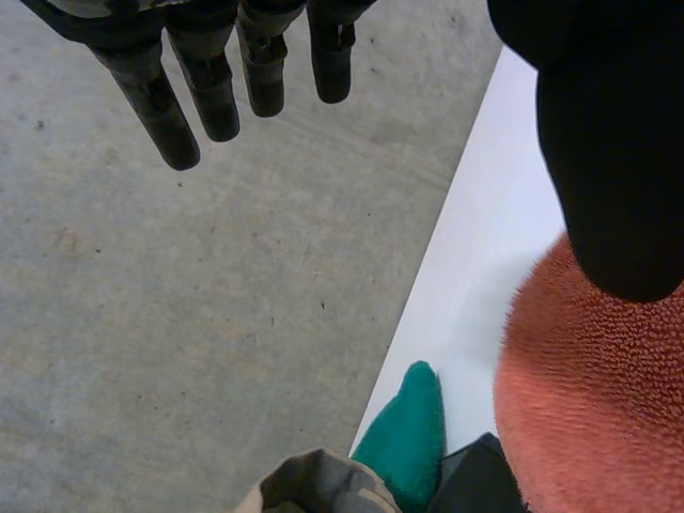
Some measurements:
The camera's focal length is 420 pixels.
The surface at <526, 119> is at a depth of 39.0 centimetres.
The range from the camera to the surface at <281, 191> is 52.7 centimetres.
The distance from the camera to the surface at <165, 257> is 50.5 centimetres.
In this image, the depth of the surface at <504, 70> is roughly 51.6 centimetres.
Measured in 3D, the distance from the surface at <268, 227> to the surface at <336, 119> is 16.4 centimetres.
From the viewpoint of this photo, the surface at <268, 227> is 52.4 centimetres away.
